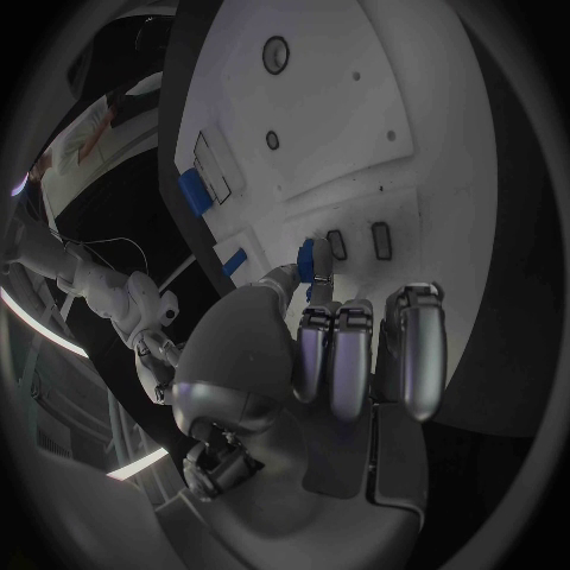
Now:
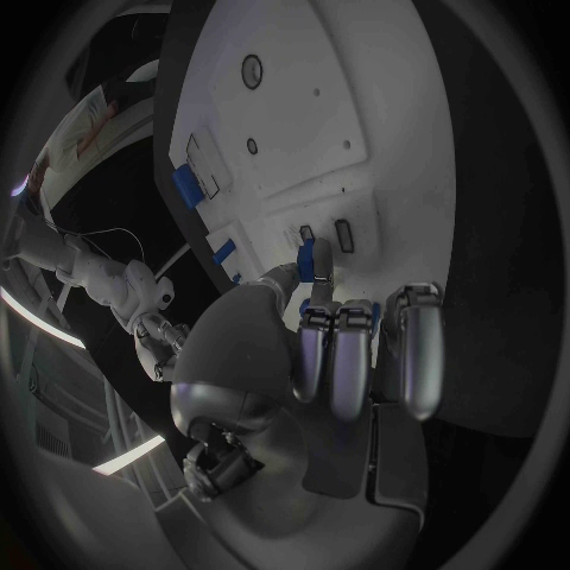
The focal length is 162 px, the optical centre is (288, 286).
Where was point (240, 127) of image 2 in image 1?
[258, 119]
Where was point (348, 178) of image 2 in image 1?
[387, 175]
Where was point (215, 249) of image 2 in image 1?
[224, 261]
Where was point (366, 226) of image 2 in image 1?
[408, 229]
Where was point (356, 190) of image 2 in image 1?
[397, 189]
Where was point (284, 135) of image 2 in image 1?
[313, 125]
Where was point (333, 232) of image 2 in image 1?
[368, 236]
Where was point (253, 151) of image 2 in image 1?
[273, 146]
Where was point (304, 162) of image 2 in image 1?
[337, 155]
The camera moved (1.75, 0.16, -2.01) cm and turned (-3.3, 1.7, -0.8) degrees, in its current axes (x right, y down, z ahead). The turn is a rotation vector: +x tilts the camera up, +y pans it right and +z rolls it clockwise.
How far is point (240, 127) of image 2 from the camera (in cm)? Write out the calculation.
Same point in image 1: (258, 119)
Lens distortion: too large to triangulate
Estimated depth ≈ 11.4 cm
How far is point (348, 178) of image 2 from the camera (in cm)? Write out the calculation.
Same point in image 1: (387, 175)
Lens distortion: too large to triangulate
Estimated depth ≈ 9.8 cm
